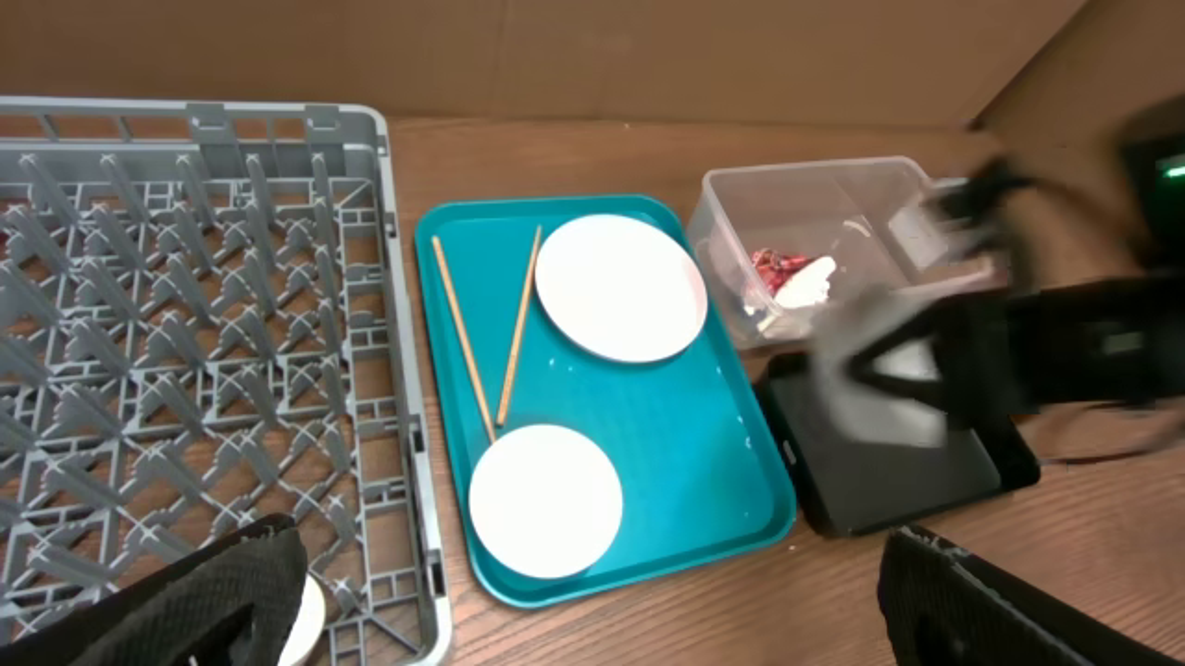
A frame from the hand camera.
Width-wise, the round white plate at (619, 280) comes in at 18.4 cm.
Given the smooth teal rectangular plastic tray at (669, 413) and the grey plastic lattice dish rack at (212, 400), the farther one from the lens is the smooth teal rectangular plastic tray.
From the look of it, the round white plate at (619, 280) is 64.6 cm from the camera.
Measured in 3D, the distance from the round white plate at (619, 280) to the grey plastic lattice dish rack at (212, 400) is 38.9 cm.
